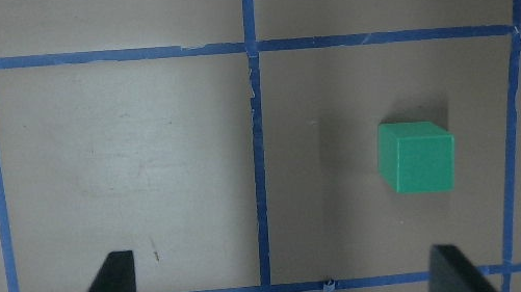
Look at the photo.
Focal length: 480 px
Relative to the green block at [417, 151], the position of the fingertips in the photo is lower.
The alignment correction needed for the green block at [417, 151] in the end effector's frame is 14cm to the right and 2cm down.
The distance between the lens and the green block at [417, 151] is 40cm.
